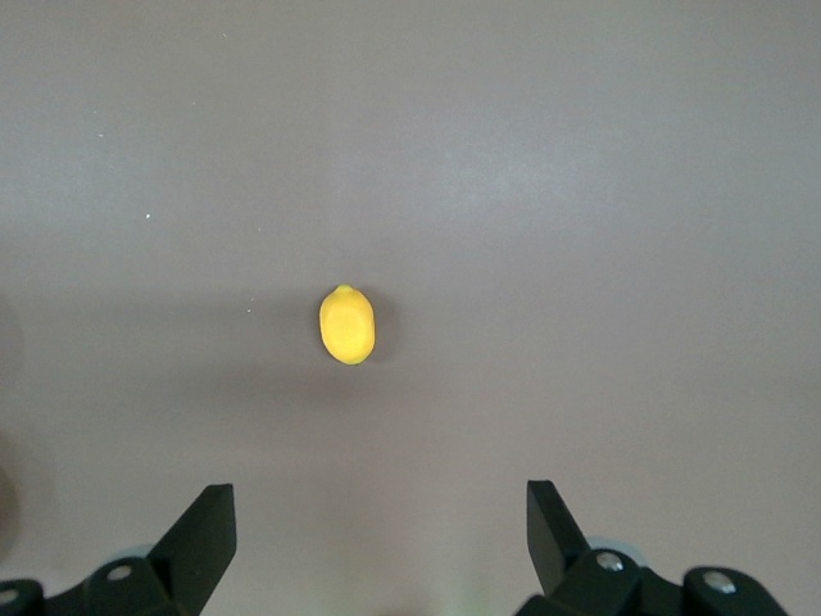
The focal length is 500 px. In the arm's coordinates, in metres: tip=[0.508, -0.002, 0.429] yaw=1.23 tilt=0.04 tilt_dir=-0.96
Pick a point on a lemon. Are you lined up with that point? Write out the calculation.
Lemon: pixel (347, 313)
Spot straight below the gripper: (408, 306)
Gap right in the image ≈ -0.067 m
Gap up in the image ≈ 0.001 m
Image right, in the arm's axes = (cos(yaw), sin(yaw)) = (cos(1.23), sin(1.23)) = (0.334, 0.942)
Image up, in the arm's axes = (-sin(yaw), cos(yaw)) = (-0.942, 0.334)
Move = gap right × image right + gap up × image up = -0.067 × (0.334, 0.942) + 0.001 × (-0.942, 0.334) = (-0.023, -0.063) m
Target = tip + move = (0.508, -0.002) + (-0.023, -0.063) = (0.485, -0.065) m
Length of the move = √((-0.023)² + (-0.063)²) = 0.067 m
Lined up (within 0.02 m)? 0.067 ≥ 0.02, so no
